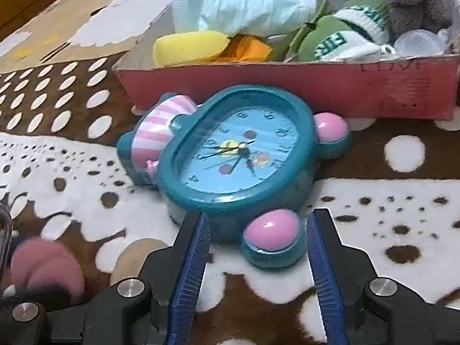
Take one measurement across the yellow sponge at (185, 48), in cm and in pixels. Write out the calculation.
Physical size: about 6.2 cm
Edges: (152, 52), (228, 43)
Size in pixels = sqrt((228 - 152)^2 + (52 - 43)^2) = 77 px
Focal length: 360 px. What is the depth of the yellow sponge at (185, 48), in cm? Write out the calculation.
Depth = focal length * physical size / size in pixels = 360 * 6.2 / 77 = 29.0 cm
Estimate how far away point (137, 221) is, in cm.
22.1
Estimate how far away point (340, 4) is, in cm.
36.3
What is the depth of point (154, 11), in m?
0.545
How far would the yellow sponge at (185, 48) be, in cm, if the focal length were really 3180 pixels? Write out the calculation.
Depth = focal length * physical size / size in pixels = 3180 * 6.2 / 77 = 256.1 cm
